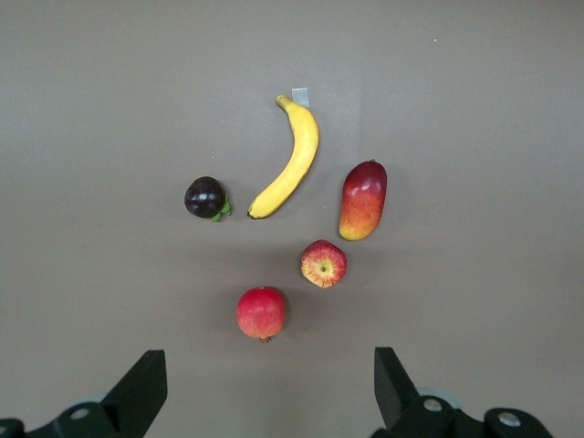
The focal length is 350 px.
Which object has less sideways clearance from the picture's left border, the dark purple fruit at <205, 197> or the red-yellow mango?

The dark purple fruit.

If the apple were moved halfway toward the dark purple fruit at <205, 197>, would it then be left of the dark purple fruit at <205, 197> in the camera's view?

No.

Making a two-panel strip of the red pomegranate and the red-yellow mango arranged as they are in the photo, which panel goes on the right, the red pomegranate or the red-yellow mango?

The red-yellow mango.

